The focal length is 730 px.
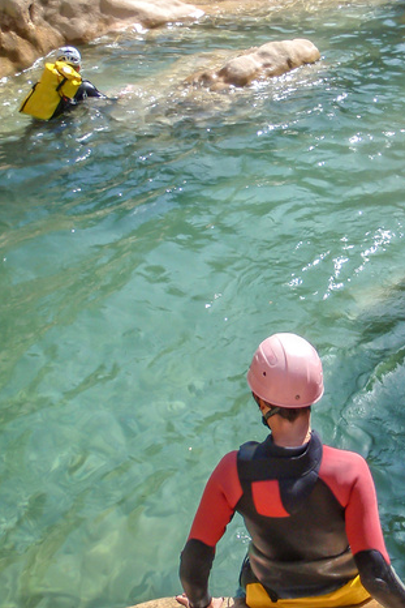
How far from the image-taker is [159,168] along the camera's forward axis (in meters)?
5.88

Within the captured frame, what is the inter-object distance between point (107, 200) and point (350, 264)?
1.97m

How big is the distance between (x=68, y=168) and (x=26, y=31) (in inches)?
137

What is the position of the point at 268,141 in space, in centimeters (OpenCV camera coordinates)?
(58, -141, 624)

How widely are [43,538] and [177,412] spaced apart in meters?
0.82

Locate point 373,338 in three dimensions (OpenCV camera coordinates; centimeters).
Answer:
(91, 18, 387)

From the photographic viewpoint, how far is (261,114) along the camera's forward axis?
681cm

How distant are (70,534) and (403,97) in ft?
17.9

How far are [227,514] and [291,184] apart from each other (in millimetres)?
3741

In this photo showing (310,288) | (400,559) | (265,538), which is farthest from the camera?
(310,288)

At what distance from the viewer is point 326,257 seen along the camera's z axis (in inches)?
180

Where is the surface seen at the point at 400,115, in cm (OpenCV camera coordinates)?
(185, -175, 655)

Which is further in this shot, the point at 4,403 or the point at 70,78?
the point at 70,78

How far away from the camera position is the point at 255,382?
1.91 metres

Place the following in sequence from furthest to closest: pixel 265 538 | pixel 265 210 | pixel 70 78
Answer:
pixel 70 78 > pixel 265 210 > pixel 265 538

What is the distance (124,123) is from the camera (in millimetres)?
6800

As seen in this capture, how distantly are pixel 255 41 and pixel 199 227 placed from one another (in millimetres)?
5015

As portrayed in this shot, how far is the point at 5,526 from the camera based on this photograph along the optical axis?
125 inches

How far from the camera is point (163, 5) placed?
33.6ft

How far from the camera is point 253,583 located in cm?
232

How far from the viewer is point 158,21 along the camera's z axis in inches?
394

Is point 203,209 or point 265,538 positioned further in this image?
point 203,209
